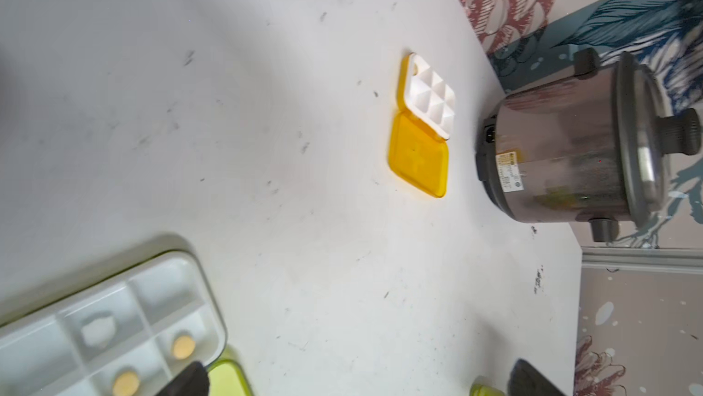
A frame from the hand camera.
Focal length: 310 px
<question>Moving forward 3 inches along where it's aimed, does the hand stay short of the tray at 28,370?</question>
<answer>Nope</answer>
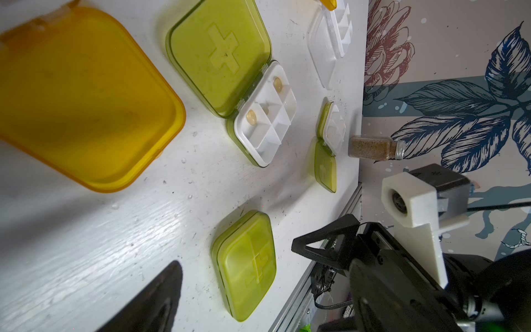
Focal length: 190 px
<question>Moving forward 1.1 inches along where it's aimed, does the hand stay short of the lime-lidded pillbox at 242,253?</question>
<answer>Yep</answer>
